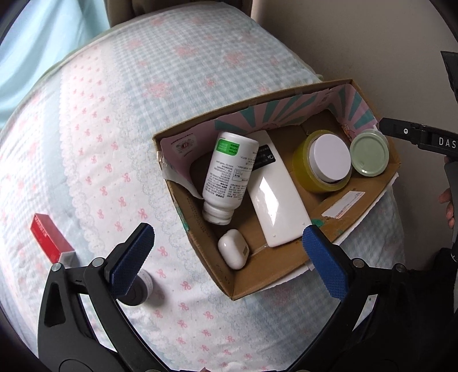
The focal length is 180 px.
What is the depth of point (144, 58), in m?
0.308
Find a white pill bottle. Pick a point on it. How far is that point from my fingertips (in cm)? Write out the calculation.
Where the fingertips would meet: at (228, 223), depth: about 13.1 cm
White pill bottle: at (229, 174), depth: about 19.5 cm
Ahead = object depth - fingertip depth = 19.5 - 13.1 = 6.4 cm
Right of the fingertips: about 0.0 cm
Down from the fingertips: about -3.7 cm
Total distance = sqrt(ahead^2 + right^2 + down^2) = sqrt(6.4^2 + 0.0^2 + (-3.7)^2) = 7.4 cm
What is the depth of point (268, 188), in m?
0.217
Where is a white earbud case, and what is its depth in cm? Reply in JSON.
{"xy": [233, 248], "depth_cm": 19.7}
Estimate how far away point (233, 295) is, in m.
0.141
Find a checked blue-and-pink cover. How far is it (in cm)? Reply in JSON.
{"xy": [143, 100], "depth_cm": 28.4}
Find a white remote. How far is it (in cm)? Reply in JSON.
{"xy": [275, 200], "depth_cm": 21.1}
